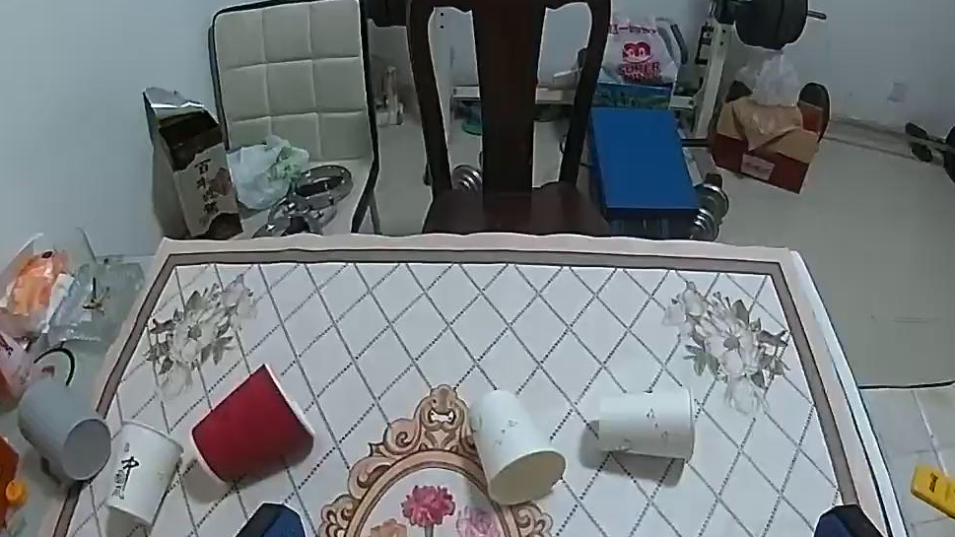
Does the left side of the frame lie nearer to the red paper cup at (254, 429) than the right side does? Yes.
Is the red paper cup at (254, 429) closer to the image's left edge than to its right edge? Yes.
